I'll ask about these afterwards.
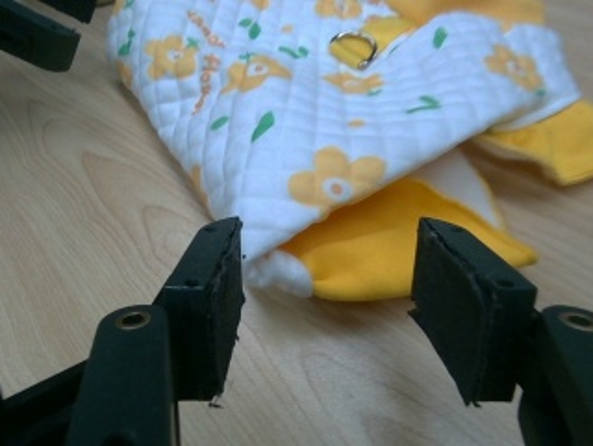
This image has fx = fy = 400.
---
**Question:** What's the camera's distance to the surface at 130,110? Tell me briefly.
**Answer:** Looks like 22.3cm.

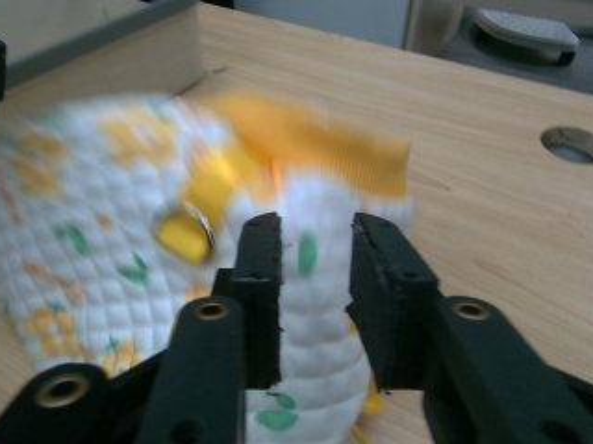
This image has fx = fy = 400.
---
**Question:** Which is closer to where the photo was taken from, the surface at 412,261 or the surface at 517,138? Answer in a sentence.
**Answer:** The surface at 412,261 is closer to the camera.

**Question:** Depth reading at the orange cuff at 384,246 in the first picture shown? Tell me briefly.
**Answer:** About 13.0cm.

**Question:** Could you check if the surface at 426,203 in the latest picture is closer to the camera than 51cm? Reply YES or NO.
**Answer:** YES

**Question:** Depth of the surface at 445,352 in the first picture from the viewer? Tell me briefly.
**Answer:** Roughly 8.6cm.

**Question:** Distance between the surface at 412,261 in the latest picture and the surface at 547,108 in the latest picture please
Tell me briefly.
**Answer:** About 35.3cm.

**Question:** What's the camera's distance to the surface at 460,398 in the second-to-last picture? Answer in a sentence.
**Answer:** The depth is 12.3cm.

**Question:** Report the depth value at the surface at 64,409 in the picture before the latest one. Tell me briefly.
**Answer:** 6.2cm or so.

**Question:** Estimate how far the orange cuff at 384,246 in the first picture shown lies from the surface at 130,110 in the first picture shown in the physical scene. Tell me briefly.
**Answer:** Straight line: 16.8cm.

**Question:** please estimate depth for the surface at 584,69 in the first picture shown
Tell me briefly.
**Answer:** Maybe 20.5cm.

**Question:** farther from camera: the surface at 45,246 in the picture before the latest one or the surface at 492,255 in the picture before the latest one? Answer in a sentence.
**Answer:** The surface at 45,246 in the picture before the latest one is farther.

